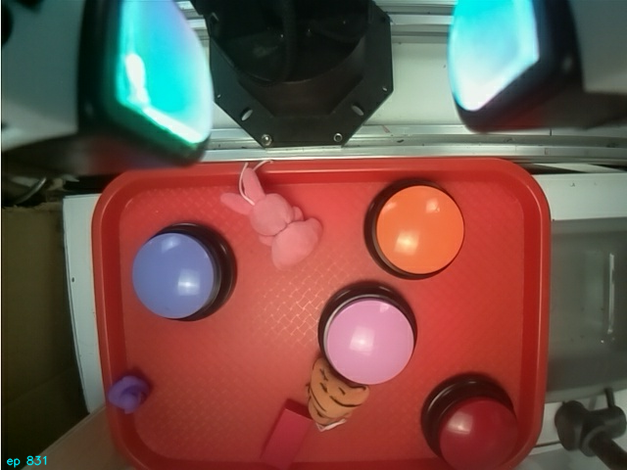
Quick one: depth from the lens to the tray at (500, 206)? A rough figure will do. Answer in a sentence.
Seen from the camera, the tray at (500, 206) lies at a depth of 288 millimeters.
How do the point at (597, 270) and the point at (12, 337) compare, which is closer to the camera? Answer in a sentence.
Between the point at (597, 270) and the point at (12, 337), the one closer to the camera is the point at (12, 337).
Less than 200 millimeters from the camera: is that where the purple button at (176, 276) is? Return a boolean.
False
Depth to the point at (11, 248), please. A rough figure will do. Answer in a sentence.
From the viewpoint of this photo, the point at (11, 248) is 253 millimeters away.
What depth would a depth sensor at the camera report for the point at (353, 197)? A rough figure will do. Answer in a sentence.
By my estimate, the point at (353, 197) is 292 millimeters from the camera.
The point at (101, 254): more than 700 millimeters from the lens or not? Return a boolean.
False
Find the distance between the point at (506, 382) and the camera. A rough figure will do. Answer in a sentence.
The image puts the point at (506, 382) at a depth of 294 millimeters.
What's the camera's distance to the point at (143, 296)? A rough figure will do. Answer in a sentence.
The range from the camera to the point at (143, 296) is 261 millimeters.
